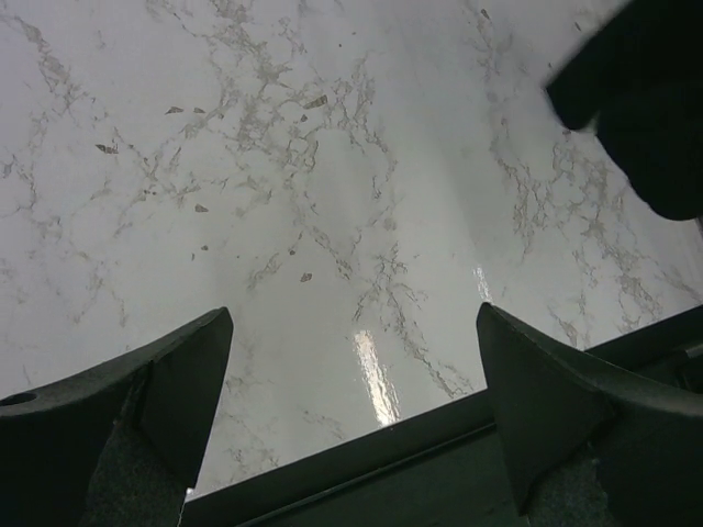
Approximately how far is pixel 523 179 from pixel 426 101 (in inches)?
5.08

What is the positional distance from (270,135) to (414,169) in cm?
13.9

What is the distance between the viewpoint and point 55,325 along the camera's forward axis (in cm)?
31.2

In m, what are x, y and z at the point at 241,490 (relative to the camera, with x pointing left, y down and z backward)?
(0.088, 0.170, -0.322)

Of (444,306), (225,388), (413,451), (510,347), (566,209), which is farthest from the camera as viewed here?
(566,209)

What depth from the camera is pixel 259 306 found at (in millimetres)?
352

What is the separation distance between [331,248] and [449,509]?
0.791ft

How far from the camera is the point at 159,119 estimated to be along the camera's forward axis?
1.192 ft

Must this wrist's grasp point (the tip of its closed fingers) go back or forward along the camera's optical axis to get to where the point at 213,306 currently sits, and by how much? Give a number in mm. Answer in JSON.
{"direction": "forward", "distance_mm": 194}

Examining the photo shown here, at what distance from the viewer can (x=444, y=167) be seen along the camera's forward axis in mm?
427

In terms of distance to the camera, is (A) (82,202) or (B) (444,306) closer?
(A) (82,202)

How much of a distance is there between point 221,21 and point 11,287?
0.942 feet

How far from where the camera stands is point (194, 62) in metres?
0.38

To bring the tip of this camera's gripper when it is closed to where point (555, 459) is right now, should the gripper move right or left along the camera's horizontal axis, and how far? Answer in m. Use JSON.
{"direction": "right", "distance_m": 0.044}

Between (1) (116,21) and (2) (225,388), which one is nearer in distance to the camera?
(2) (225,388)

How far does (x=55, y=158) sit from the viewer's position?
0.34m

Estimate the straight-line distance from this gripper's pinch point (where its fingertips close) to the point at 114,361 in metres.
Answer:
0.07

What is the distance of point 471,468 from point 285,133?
1.108ft

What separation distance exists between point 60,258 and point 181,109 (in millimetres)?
156

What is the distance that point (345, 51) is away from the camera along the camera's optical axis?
1.395 ft

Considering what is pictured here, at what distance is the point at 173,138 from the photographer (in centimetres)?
36.2

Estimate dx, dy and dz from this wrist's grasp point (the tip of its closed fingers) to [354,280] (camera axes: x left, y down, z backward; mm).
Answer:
(1, -5, -229)

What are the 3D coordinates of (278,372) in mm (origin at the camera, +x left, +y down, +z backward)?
(64, 86, -346)

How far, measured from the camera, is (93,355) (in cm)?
31.4

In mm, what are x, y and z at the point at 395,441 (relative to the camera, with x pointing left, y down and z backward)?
(-32, 148, -360)

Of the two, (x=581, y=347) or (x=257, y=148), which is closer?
(x=257, y=148)

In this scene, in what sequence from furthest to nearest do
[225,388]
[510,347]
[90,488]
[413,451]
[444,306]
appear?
[444,306]
[413,451]
[225,388]
[510,347]
[90,488]
